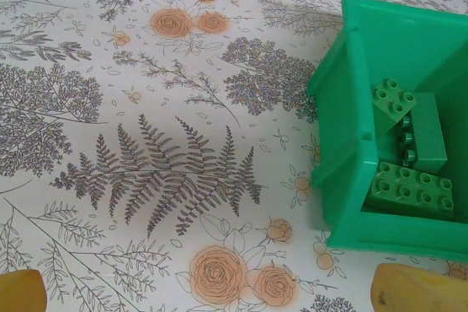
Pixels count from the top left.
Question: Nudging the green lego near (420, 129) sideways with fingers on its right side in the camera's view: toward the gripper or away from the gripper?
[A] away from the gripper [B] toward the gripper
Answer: B

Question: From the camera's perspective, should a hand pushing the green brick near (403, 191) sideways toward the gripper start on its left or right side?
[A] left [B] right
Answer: B

